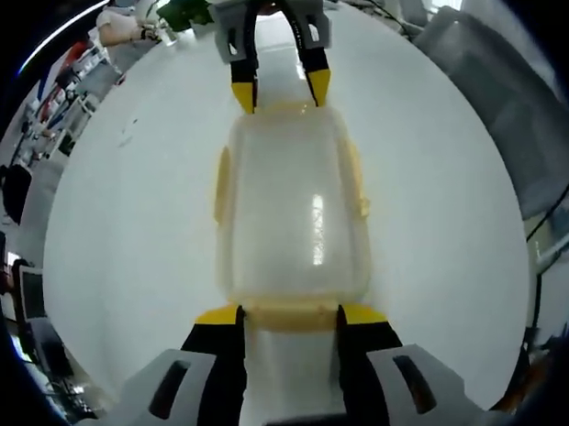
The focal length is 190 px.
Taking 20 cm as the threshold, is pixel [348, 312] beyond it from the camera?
no
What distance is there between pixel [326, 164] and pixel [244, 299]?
12 cm
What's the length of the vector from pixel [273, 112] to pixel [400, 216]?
16 cm
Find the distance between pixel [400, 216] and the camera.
13 cm
